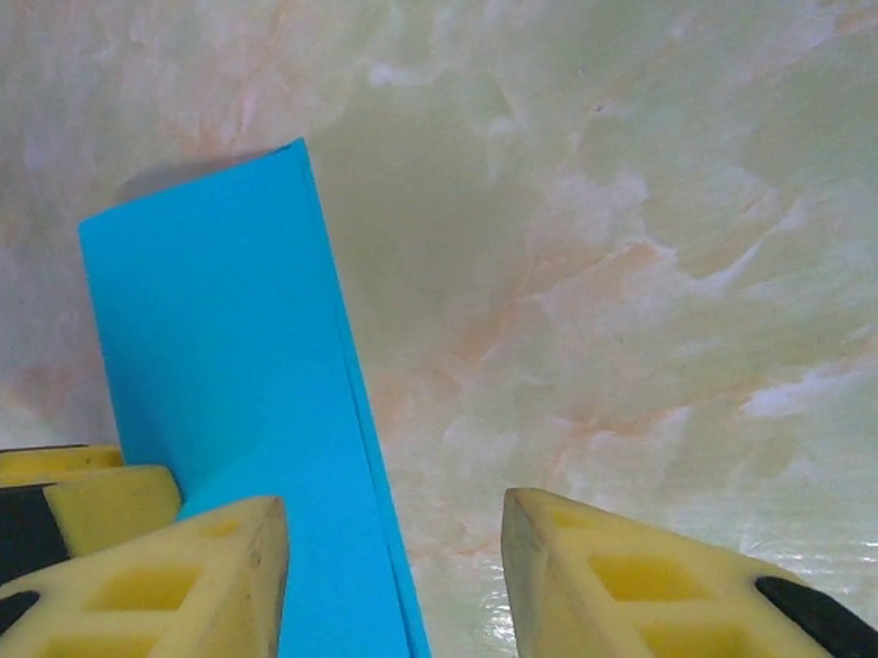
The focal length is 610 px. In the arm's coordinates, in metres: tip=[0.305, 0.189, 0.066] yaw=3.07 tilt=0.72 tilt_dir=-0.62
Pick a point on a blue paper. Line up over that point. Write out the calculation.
Blue paper: at (239, 389)
Spot straight below the gripper: (538, 429)
Error right in the picture: about -0.087 m
Error up in the picture: about 0.000 m
Picture right, in the arm's axes = (cos(yaw), sin(yaw)) = (cos(3.07), sin(3.07)) = (-0.997, 0.072)
Picture up, in the arm's axes = (-sin(yaw), cos(yaw)) = (-0.072, -0.997)
Move = error right * picture right + error up * picture up = -0.087 * (-0.997, 0.072) + 0.000 * (-0.072, -0.997) = (0.087, -0.006) m
Goal = tip + move = (0.305, 0.189) + (0.087, -0.006) = (0.392, 0.183) m
Length of the move = sqrt(0.087^2 + (-0.006)^2) = 0.087 m
Lined up before moving (within 0.02 m)? 0.087 >= 0.02, so no
